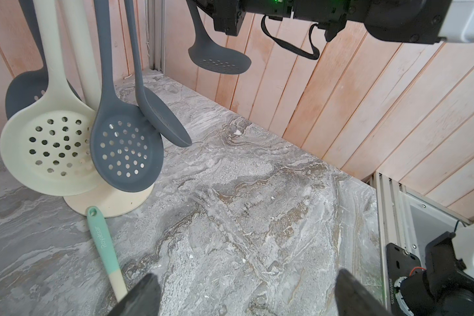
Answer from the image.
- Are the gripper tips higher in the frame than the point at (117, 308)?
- Yes.
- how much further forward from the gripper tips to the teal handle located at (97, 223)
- 18 cm.
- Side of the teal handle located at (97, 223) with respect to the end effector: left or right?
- Left.
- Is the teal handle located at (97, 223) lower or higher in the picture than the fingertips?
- Higher.
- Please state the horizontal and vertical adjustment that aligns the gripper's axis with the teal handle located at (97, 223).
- 22 cm left and 14 cm down.
